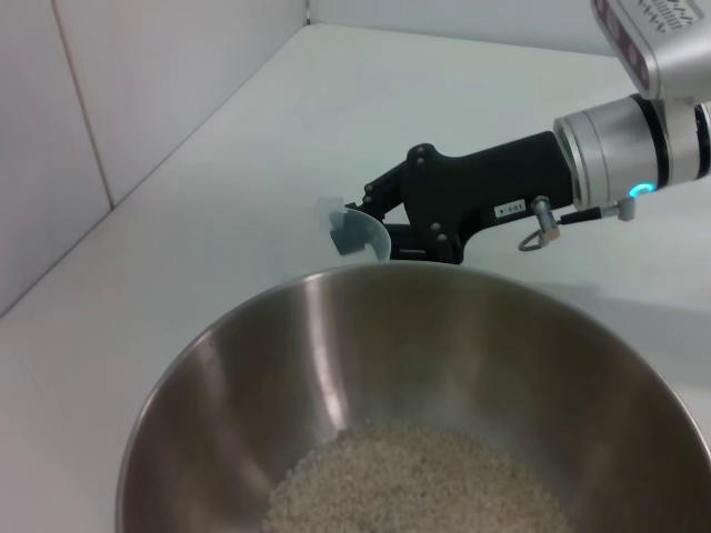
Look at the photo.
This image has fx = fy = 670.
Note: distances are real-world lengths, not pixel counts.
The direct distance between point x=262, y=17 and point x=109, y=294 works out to 375 mm.
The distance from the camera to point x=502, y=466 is 349 mm.
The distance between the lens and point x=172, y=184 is 559 mm.
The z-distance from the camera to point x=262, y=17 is 702 mm.
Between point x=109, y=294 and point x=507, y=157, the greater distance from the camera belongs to point x=109, y=294.
